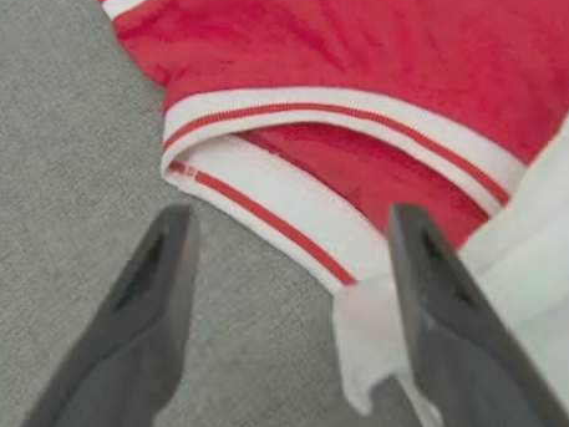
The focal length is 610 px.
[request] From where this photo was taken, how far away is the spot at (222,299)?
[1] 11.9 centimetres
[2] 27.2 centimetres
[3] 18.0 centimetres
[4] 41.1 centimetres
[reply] 3
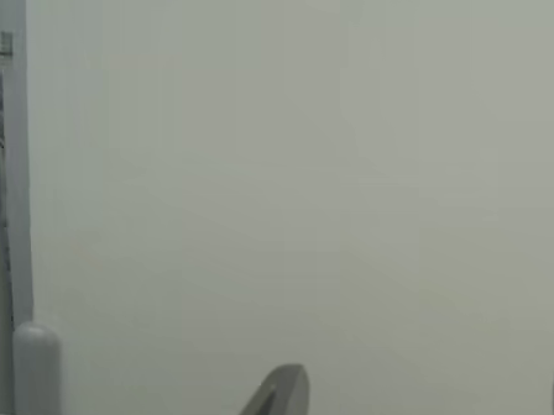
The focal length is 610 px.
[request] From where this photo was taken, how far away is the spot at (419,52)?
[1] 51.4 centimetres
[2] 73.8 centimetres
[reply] 1
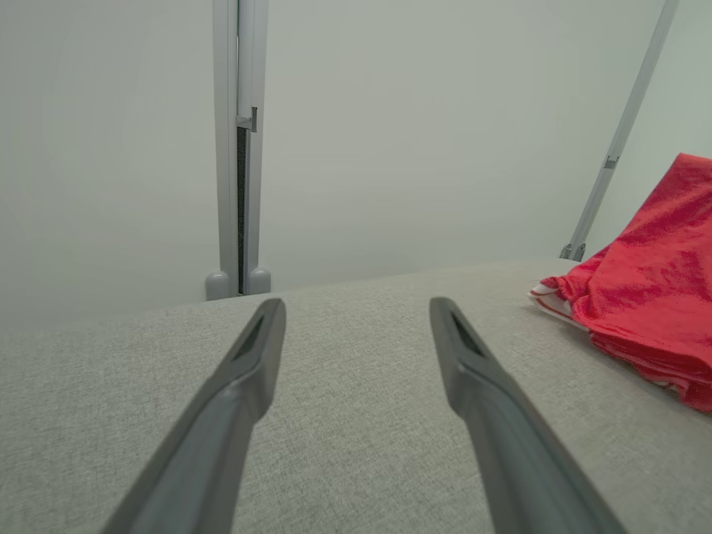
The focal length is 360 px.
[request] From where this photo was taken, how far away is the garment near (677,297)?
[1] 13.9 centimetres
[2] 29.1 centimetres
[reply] 2
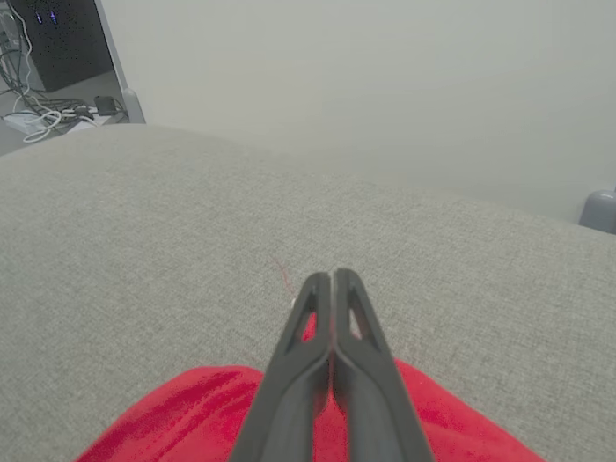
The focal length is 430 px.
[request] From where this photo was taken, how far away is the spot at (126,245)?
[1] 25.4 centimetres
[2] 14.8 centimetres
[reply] 1
